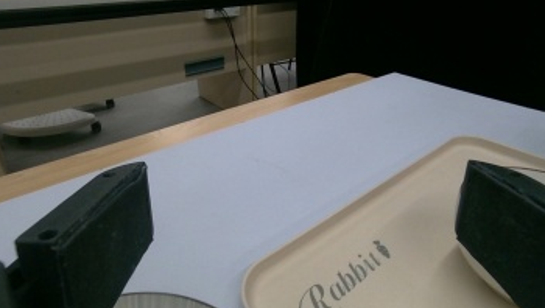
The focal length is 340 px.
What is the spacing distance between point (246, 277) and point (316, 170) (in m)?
0.176

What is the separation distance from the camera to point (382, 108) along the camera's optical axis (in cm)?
54.8

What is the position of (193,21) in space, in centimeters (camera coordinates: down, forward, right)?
(-55.9, 141.3, -33.1)

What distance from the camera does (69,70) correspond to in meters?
1.192

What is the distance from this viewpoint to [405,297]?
0.783 feet

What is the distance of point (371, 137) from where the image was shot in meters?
0.457

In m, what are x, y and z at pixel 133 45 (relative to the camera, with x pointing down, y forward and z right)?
(-0.420, 1.298, -0.541)

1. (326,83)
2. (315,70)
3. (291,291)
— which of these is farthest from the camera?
(315,70)

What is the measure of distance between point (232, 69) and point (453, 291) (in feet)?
5.006

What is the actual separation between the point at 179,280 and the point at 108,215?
203 millimetres

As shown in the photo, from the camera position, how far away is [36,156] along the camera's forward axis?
1477 mm

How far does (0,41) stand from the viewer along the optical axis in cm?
103.1

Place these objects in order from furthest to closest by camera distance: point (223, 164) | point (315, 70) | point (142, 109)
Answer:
point (142, 109), point (315, 70), point (223, 164)

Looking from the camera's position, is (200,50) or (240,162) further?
(200,50)

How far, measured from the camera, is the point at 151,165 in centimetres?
38.8

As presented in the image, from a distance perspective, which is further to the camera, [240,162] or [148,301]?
[240,162]

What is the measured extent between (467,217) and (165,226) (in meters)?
0.262

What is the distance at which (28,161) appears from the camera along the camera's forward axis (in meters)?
1.442

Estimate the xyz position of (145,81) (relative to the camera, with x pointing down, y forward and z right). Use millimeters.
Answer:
(-301, 1394, -528)

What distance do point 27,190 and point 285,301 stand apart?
1.051ft

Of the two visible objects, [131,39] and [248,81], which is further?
[248,81]

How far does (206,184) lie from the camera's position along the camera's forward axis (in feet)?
1.171

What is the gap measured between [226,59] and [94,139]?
0.752 metres
